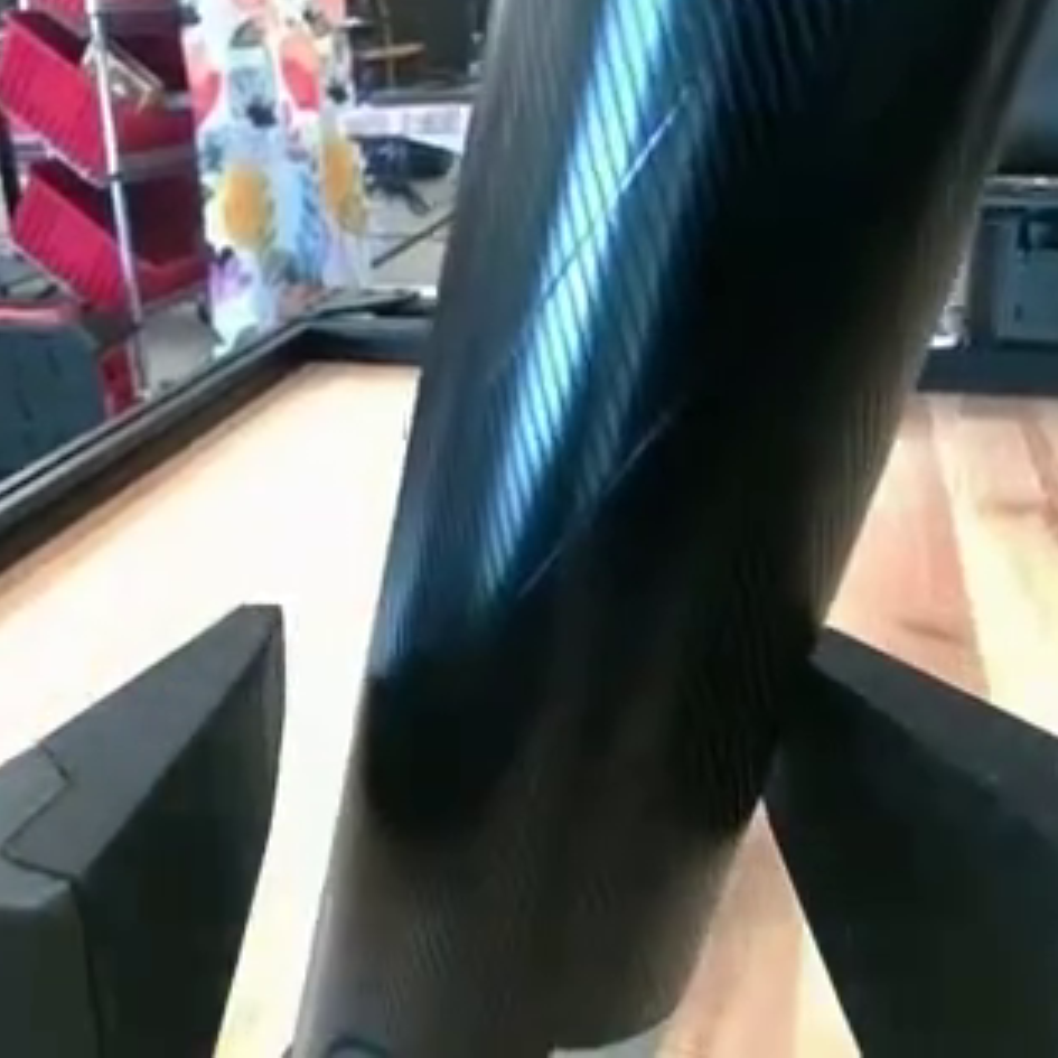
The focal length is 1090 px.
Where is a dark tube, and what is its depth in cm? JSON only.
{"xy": [767, 1], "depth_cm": 6.8}
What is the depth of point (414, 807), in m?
0.088
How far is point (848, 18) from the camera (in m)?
0.067
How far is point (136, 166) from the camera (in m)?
2.580
